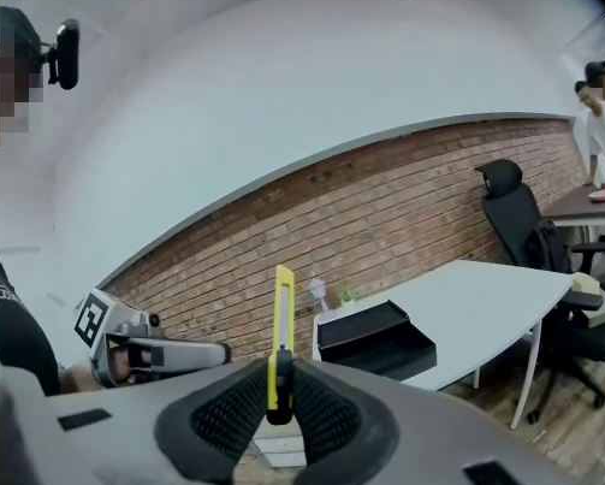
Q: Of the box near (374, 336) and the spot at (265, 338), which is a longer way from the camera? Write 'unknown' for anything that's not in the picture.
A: The spot at (265, 338).
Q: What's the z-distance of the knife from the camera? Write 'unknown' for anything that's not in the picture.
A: 0.11m.
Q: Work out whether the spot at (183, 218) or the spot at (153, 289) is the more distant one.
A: The spot at (153, 289).
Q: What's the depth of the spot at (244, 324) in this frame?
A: 0.86m.
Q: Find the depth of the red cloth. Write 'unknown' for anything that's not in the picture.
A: unknown
